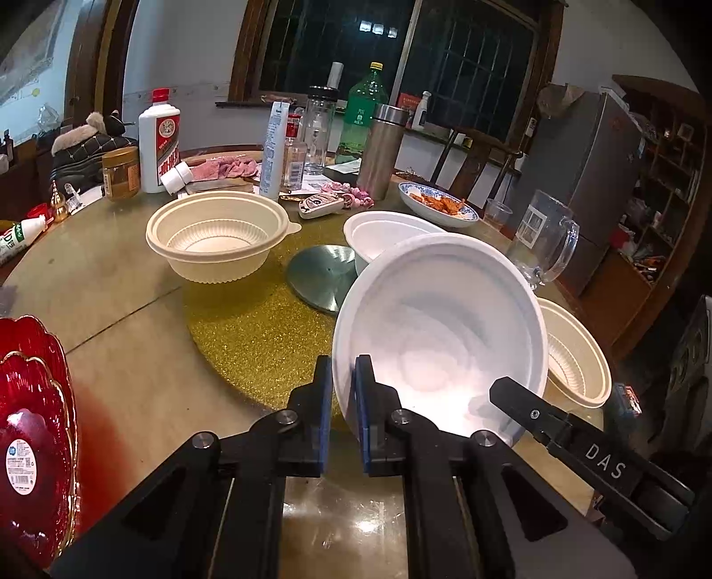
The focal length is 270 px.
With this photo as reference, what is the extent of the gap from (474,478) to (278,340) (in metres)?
0.188

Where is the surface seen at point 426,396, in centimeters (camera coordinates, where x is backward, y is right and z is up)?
(-15.6, 5.2, -6.4)

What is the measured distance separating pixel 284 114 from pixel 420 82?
1.540 metres

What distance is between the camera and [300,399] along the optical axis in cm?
9.1

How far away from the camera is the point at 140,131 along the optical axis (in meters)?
0.302

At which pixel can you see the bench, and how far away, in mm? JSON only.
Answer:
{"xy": [134, 312], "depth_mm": 224}

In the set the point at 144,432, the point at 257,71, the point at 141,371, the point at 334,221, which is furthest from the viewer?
the point at 257,71

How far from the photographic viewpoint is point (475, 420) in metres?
0.140

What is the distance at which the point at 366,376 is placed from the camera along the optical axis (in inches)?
4.14

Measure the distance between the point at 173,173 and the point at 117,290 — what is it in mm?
223

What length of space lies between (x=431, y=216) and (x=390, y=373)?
39.9cm

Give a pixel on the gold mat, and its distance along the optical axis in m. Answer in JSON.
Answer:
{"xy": [258, 330], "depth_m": 0.224}

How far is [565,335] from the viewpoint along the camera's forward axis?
0.253 m

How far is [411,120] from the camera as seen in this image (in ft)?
4.483

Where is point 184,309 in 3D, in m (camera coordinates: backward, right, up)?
(-0.219, -0.143, -0.016)

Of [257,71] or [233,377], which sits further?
[257,71]

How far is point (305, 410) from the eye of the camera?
0.085 meters

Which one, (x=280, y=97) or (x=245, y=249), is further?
(x=280, y=97)

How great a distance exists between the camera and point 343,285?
28.5cm
